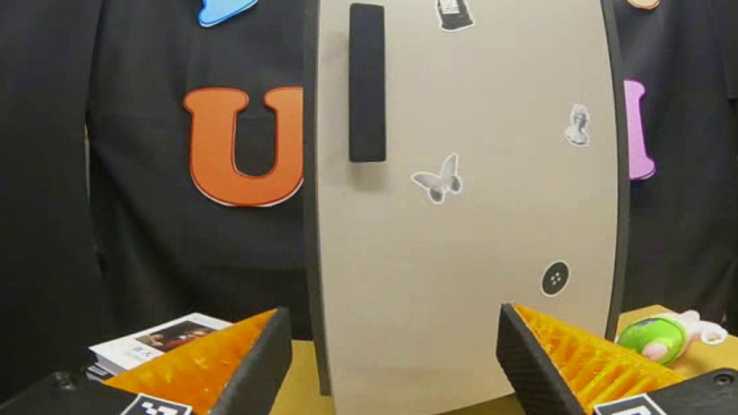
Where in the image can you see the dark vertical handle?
[366, 81]

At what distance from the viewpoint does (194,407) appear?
0.282ft

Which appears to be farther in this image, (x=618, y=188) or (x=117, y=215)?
(x=117, y=215)

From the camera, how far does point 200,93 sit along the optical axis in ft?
2.853

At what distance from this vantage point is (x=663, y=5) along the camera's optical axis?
0.866 metres

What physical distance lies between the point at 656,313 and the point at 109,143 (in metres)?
1.362

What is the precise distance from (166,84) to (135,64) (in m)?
0.101

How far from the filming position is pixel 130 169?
851 mm

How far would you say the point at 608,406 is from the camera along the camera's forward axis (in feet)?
0.239

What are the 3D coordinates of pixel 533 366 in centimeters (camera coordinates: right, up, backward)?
(4.6, -5.6, -11.1)

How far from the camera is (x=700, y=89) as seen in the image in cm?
85.4

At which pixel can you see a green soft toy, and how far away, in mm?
(659, 336), 521 mm

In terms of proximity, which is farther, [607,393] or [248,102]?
[248,102]

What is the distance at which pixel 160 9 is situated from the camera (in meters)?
0.868

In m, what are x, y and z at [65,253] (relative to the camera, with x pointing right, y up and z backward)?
(-0.678, -0.158, -0.776)

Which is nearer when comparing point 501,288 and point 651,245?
point 501,288

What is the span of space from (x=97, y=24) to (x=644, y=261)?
1526 millimetres

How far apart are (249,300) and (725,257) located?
48.43 inches

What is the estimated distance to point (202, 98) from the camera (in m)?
0.870
